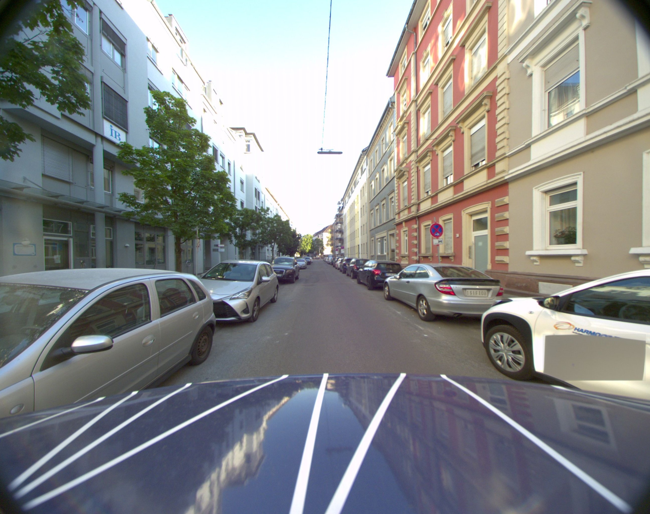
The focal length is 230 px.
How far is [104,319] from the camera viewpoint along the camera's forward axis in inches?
82.6

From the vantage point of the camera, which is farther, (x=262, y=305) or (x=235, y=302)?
(x=262, y=305)

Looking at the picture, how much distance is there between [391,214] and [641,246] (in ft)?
55.6

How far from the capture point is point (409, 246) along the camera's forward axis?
1660 centimetres

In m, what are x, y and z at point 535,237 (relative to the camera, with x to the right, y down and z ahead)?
(6.52, -0.68, 7.12)

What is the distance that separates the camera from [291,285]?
14.1 m

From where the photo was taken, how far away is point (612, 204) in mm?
5241

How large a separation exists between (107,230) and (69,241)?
5.97 feet

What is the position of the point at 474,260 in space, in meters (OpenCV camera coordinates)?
(6.67, 0.02, 10.25)

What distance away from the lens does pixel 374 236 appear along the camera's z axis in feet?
89.6

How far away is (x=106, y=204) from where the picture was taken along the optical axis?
35.7ft

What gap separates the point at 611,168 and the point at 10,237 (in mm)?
16908

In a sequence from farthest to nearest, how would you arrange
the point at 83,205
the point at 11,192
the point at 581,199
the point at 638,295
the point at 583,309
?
the point at 83,205 > the point at 11,192 > the point at 581,199 > the point at 583,309 > the point at 638,295

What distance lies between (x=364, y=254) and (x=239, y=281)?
2696cm

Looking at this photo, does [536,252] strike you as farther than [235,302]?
Yes

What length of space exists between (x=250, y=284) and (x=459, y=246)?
9.86m

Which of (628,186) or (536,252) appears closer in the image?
(628,186)

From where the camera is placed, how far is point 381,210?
958 inches

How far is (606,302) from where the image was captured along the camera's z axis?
80.2 inches

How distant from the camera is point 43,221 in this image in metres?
8.39

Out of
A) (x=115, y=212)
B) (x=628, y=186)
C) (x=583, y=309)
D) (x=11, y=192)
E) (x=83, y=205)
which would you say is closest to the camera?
(x=583, y=309)

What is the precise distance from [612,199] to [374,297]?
274 inches

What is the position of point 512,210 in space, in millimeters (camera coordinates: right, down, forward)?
(6503, -1719, 7986)
